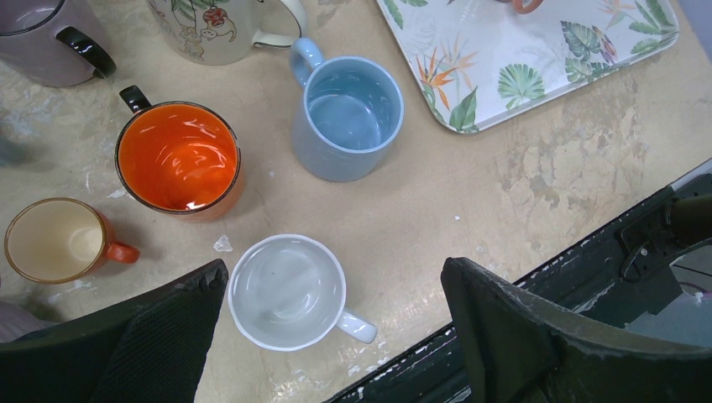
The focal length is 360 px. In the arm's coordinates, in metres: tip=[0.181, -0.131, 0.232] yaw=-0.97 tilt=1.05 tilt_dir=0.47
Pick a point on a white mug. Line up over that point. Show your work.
White mug: pixel (285, 290)
Where the gripper would land: (301, 273)
Gap right in the image ≈ -0.015 m
Gap up in the image ≈ -0.016 m
Image right, in the arm's axes = (cos(yaw), sin(yaw)) = (cos(-0.97), sin(-0.97)) = (0.565, -0.825)
Image up, in the arm's axes = (-sin(yaw), cos(yaw)) = (0.825, 0.565)
Move = gap right * image right + gap up * image up = -0.015 * (0.565, -0.825) + (-0.016) * (0.825, 0.565) = (-0.022, 0.003) m
Target = tip + move = (0.181, -0.131) + (-0.022, 0.003) = (0.159, -0.128) m
Length of the move = sqrt((-0.022)^2 + 0.003^2) = 0.022 m
Lined up already (within 0.02 m)? 0.022 >= 0.02, so no
